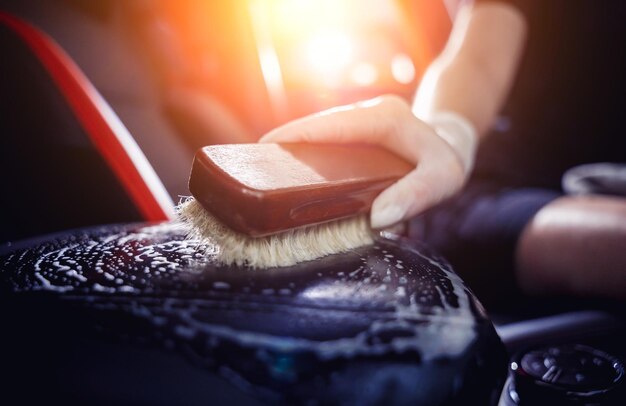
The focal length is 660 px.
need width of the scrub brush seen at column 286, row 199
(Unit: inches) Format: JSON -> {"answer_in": 2.6}
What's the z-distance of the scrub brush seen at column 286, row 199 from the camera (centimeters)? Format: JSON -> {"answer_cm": 34.0}
